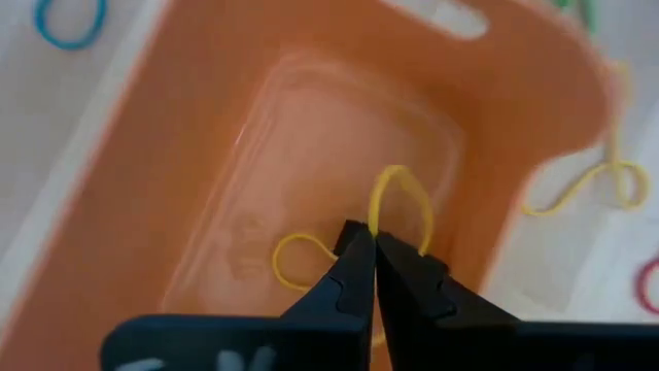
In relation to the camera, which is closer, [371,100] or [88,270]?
[88,270]

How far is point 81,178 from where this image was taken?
0.09 m

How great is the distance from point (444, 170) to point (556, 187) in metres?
0.07

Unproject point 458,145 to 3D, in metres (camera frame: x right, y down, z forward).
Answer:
(0.068, -0.023, 0.178)

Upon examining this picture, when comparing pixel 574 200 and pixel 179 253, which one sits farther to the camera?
pixel 574 200

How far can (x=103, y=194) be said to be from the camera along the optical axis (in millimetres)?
103

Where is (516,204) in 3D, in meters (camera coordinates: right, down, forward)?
(0.073, 0.006, 0.132)

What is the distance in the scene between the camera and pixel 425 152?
7.04 inches

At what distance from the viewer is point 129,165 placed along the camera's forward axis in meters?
0.11

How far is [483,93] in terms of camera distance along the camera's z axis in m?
0.15

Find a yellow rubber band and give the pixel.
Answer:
[395, 171]

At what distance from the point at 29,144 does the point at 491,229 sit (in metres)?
0.23

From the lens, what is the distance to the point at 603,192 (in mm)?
189

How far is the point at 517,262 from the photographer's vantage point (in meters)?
0.18

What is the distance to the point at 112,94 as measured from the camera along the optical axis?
171 mm

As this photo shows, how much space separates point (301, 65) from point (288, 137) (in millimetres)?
38

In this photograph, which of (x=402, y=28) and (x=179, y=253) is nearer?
(x=402, y=28)

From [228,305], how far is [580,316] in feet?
0.64
